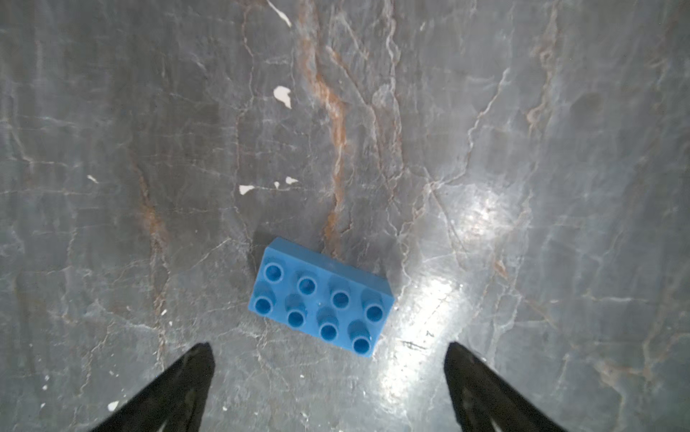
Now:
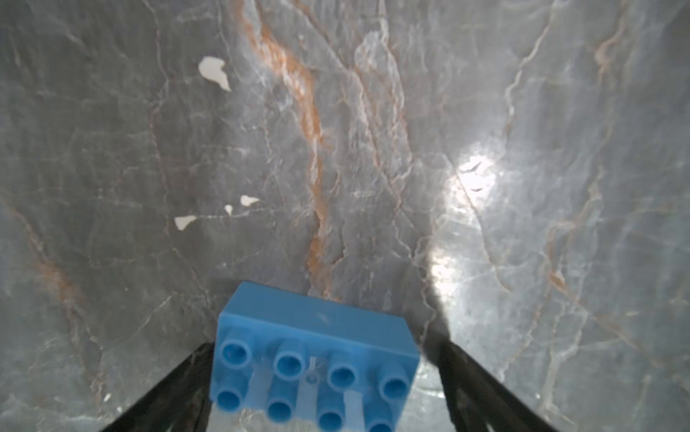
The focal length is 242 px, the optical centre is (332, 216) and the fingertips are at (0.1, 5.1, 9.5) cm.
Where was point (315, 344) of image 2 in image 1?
[326, 277]
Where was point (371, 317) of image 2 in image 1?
[364, 273]
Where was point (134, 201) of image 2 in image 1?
[215, 171]
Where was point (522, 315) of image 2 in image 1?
[473, 290]
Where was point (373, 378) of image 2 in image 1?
[361, 306]
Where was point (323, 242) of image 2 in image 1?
[337, 216]
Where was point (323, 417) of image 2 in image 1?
[324, 329]
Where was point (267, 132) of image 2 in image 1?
[310, 137]
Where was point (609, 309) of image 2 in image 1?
[537, 295]
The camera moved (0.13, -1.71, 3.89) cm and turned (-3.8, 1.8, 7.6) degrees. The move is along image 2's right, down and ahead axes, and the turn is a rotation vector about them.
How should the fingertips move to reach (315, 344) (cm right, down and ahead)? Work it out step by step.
Same point in image 1: (326, 277)
Lens distortion: small
Without the rotation = (326, 277) rotated by (3.8, -1.8, -7.6) degrees = (326, 261)
Disparity in y = 261 - 344 = -83 px
Pixels from centre = 261 - 216 = 45 px
Depth = (focal length * move down - pixels from centre * move ahead) / disparity = (242 * (-1.71) - 45 * 3.89) / (-83) = (-413.82 - 175.05) / (-83) = -588.87 / (-83) = 7.1 cm
Right of the camera: about -0.5 cm
Down from the camera: about 3.5 cm
Offset = (right, down, depth) - fingertips = (-0.5, 3.5, 7.1) - (0.1, 5.1, 9.5) = (-0.6, -1.6, -2.4) cm
If I closed now, would that point be between the fingertips? no
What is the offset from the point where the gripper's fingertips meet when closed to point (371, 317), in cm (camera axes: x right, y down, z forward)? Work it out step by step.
Same point in image 1: (364, 273)
Lens distortion: small
Without the rotation = (364, 273) rotated by (3.8, -1.8, -7.6) degrees = (362, 252)
Disparity in y = 252 - 317 = -65 px
Pixels from centre = 252 - 216 = 36 px
Depth = (focal length * move down - pixels from centre * move ahead) / disparity = (242 * (-1.71) - 36 * 3.89) / (-65) = (-413.82 - 140.04) / (-65) = -553.86 / (-65) = 8.5 cm
Right of the camera: about 1.4 cm
Down from the camera: about 3.3 cm
Offset = (right, down, depth) - fingertips = (1.4, 3.3, 8.5) - (0.1, 5.1, 9.5) = (1.3, -1.8, -1.0) cm
If I closed now, would that point be between the fingertips? no
